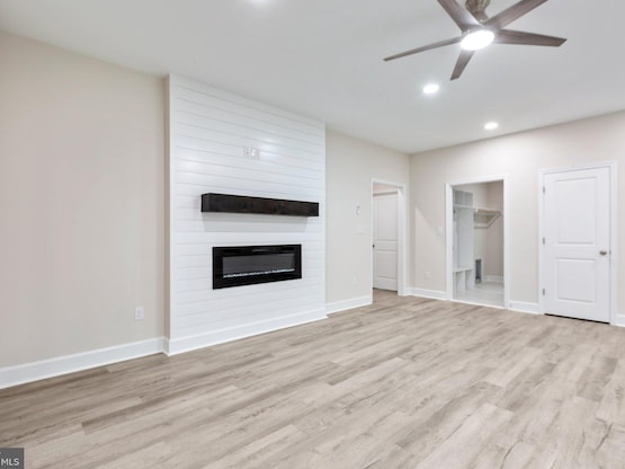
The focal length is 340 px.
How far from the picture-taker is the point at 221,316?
12.3ft

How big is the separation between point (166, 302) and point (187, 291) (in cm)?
24

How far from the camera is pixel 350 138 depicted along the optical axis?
5603mm

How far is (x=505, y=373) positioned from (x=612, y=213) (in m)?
3.13

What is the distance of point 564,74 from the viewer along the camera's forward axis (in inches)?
135

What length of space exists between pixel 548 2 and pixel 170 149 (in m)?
3.34

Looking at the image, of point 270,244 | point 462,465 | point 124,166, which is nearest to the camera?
point 462,465

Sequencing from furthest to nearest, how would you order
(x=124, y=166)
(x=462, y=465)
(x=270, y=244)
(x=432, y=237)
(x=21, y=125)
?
1. (x=432, y=237)
2. (x=270, y=244)
3. (x=124, y=166)
4. (x=21, y=125)
5. (x=462, y=465)

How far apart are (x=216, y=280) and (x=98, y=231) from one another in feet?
4.05

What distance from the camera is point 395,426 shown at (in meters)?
2.14

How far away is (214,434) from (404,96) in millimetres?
3815

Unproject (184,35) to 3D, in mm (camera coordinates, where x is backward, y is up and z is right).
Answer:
(-2737, 1631, -1056)

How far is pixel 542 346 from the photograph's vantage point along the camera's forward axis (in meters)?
3.67

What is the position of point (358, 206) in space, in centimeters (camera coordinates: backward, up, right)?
(-567, 46, 77)

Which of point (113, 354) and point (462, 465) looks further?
point (113, 354)

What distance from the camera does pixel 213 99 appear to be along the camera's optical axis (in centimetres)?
370

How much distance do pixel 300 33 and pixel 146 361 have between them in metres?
3.23

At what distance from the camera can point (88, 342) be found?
3013 mm

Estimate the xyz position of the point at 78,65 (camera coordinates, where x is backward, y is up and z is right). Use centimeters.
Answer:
(-299, 152, -211)

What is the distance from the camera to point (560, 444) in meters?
1.98

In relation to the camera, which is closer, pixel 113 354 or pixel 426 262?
pixel 113 354

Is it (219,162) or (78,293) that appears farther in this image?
(219,162)

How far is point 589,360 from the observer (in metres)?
3.29
